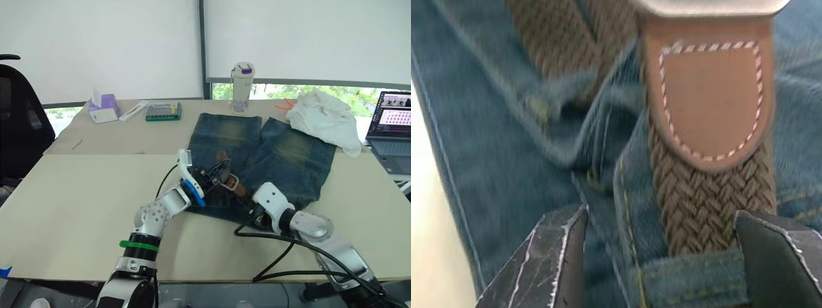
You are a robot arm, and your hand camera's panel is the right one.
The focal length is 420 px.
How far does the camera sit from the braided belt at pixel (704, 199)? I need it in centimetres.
9.9 cm.
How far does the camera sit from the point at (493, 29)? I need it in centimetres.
16.2 cm.
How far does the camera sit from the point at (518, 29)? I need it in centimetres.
15.8 cm.
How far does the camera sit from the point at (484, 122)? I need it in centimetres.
14.3 cm.
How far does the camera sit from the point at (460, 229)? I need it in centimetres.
12.2 cm.
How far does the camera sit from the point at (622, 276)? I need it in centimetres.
11.0 cm.
